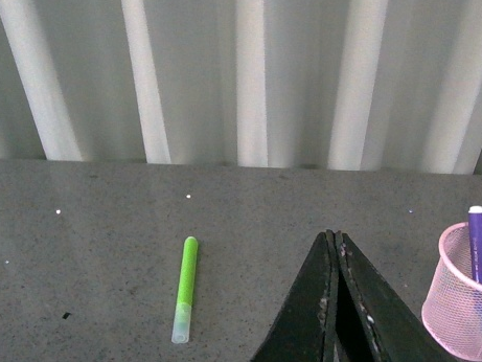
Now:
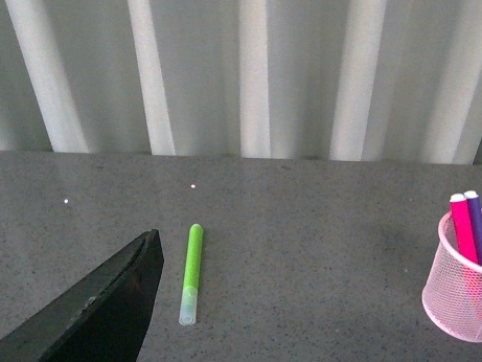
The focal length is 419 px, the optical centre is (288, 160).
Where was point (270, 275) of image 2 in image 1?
[266, 290]
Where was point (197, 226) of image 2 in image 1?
[191, 239]
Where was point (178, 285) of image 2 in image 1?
[171, 300]
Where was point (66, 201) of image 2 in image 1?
[58, 211]
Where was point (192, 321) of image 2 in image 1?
[186, 340]
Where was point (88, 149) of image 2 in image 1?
[82, 157]
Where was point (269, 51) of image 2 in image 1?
[266, 59]
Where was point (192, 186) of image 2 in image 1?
[188, 197]
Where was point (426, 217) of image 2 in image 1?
[425, 229]
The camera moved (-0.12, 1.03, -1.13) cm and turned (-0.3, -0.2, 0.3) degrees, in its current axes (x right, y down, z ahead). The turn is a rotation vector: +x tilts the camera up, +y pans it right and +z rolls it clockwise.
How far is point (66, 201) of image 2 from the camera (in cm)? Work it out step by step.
In image 1: (58, 211)
Lens distortion: small
With the camera's turn undone = (58, 211) rotated by (0.3, 0.2, -0.3) degrees = (60, 210)
Parallax in y = 210 − 201 = 9 px, too small to triangulate
Depth ≈ 55.8 cm
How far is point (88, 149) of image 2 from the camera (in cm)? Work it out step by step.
In image 1: (82, 157)
Lens distortion: small
With the camera's turn undone = (82, 157) rotated by (0.3, 0.2, -0.3) degrees = (84, 156)
Parallax in y = 156 − 149 = 7 px, too small to triangulate
Depth ≈ 66.1 cm
